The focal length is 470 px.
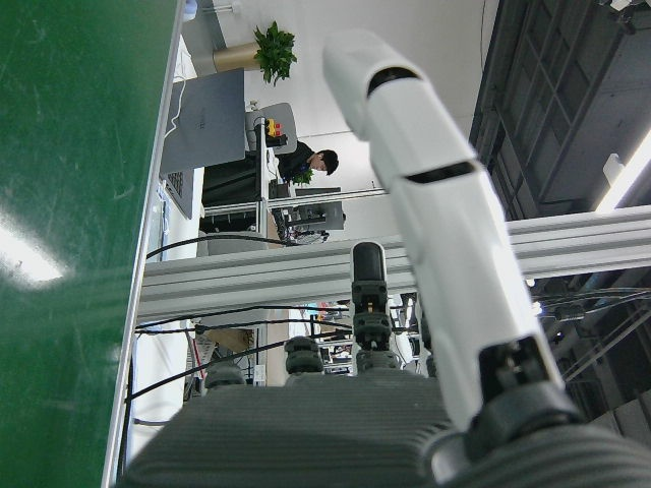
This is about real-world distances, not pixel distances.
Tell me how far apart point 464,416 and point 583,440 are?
2.9 cm

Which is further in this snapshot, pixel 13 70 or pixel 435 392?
pixel 13 70

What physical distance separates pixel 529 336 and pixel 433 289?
0.064 feet

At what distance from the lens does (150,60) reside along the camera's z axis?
1.509ft

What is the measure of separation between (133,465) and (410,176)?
0.100m

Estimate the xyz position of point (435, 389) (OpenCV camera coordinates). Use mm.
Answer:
(33, 44, 145)

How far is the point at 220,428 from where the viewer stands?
0.127 m

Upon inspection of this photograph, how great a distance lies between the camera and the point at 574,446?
3.66 inches

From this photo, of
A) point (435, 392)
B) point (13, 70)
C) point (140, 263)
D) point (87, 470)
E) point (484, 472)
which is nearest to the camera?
point (484, 472)

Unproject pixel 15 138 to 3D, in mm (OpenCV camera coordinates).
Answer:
(-164, -57, 247)

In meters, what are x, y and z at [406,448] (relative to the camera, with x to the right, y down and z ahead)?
(0.019, 0.049, 0.114)

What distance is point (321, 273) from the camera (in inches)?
20.22

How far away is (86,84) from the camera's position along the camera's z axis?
32.9cm

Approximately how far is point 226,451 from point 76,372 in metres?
0.204

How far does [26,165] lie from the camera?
0.254 m

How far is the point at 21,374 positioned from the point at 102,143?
17.8cm

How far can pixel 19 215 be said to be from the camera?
243 mm

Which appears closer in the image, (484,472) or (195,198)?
(484,472)

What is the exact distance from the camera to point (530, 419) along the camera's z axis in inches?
3.03

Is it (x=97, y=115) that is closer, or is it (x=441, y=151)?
(x=441, y=151)

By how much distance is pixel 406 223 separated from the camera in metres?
0.103

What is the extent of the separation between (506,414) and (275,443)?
64 mm

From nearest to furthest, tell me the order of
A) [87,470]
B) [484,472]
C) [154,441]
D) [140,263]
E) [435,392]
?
[484,472] < [154,441] < [435,392] < [87,470] < [140,263]
